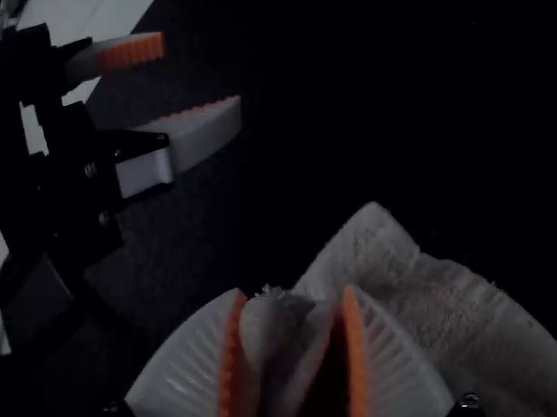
**Between point column 200, row 197 and point column 53, row 289, which is at greater depth?
A. point column 53, row 289
B. point column 200, row 197**
A. point column 53, row 289

**Let me know the depth of point column 136, row 110.
A. 3.5 inches
B. 7.3 inches
C. 1.6 inches
D. 15.4 inches**
D. 15.4 inches

**Which has the lower depth value, point column 145, row 89 or point column 211, row 188?
A. point column 211, row 188
B. point column 145, row 89**
A. point column 211, row 188

**From where the camera is, is point column 152, row 28 the more distant one compared to point column 141, row 215?
A. No
B. Yes**
B. Yes

**What's the length of the vector from point column 141, row 215 to point column 211, row 188?
A. 2.7 inches
B. 4.2 inches**
A. 2.7 inches

